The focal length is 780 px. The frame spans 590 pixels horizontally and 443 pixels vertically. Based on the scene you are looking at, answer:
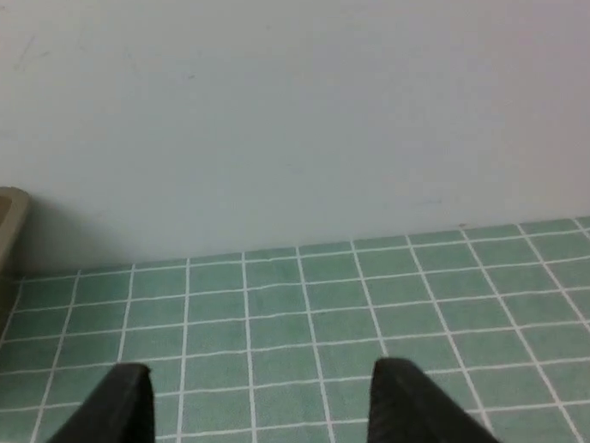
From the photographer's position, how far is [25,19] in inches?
22.31

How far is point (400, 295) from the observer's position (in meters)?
0.612

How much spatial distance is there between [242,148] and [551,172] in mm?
262

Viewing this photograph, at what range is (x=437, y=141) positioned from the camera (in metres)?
0.651

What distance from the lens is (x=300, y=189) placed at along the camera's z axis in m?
0.662

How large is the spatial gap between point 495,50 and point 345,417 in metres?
0.307

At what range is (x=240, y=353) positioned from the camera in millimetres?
560

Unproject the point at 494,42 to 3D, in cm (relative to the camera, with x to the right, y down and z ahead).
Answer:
(15.2, -13.7, 61.2)

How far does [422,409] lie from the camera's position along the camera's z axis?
0.098 metres

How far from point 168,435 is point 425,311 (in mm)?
215

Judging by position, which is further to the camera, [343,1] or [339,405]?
[343,1]

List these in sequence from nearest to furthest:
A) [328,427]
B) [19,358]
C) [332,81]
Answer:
[328,427], [19,358], [332,81]

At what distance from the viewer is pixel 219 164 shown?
0.643m

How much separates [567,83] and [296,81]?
21.4 cm

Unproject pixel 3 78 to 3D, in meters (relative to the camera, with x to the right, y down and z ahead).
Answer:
(-0.225, -0.111, 0.587)

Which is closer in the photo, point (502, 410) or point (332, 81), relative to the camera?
point (502, 410)

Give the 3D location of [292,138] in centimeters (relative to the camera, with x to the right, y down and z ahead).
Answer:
(-0.2, -6.8, 63.8)

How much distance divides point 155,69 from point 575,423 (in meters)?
0.382

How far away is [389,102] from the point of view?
63.0 cm

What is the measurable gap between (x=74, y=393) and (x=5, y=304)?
0.116 meters

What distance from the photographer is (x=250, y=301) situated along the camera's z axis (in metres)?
0.617

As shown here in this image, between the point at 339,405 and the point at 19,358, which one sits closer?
the point at 339,405

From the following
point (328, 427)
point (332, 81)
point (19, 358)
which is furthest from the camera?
point (332, 81)
